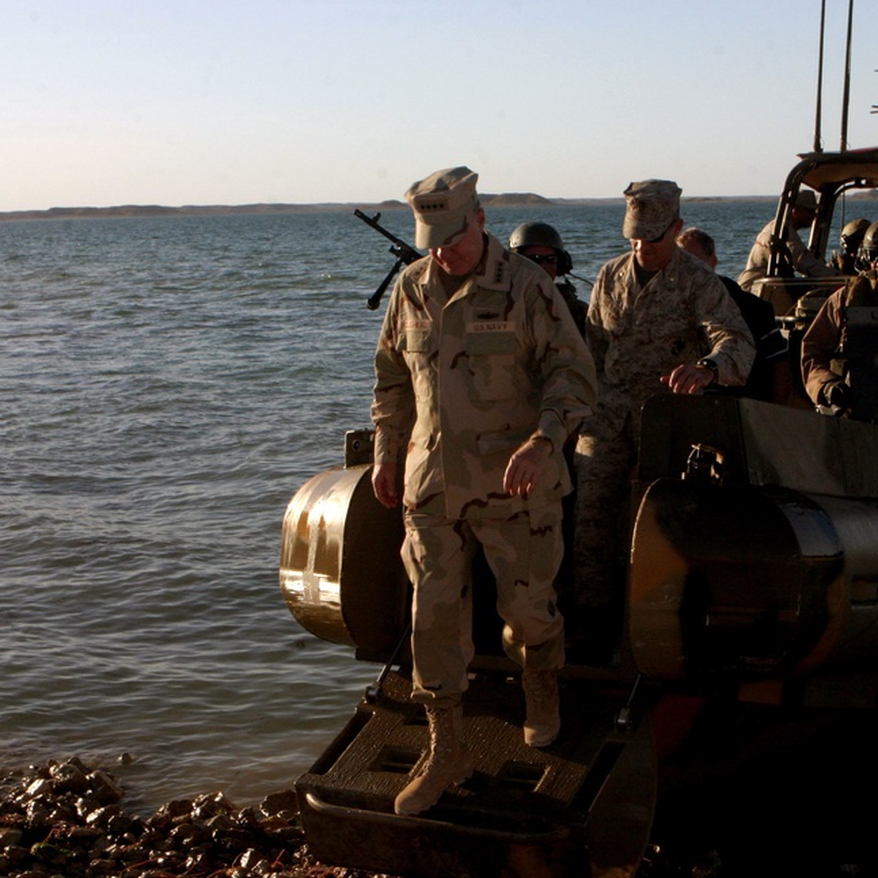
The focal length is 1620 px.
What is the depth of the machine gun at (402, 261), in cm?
560.9
